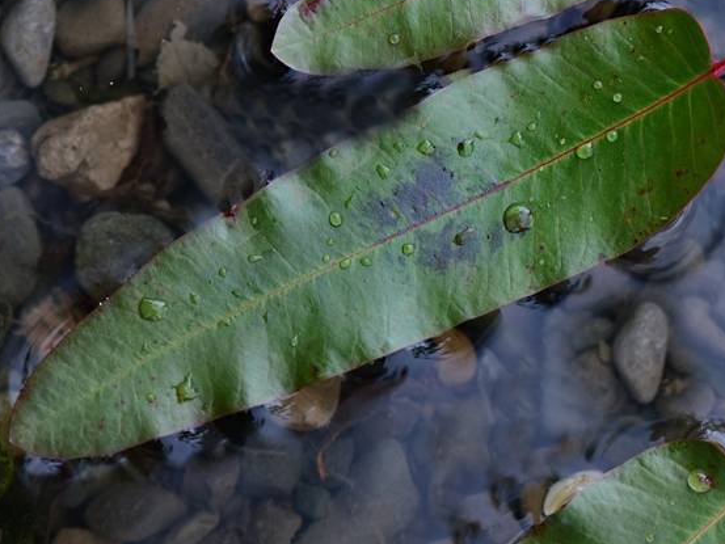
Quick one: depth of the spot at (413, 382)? 212 millimetres
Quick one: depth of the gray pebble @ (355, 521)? 208 millimetres
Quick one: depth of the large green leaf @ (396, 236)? 190 millimetres
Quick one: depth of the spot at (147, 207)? 214 millimetres
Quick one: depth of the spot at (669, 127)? 201 millimetres
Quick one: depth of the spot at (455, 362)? 212 millimetres
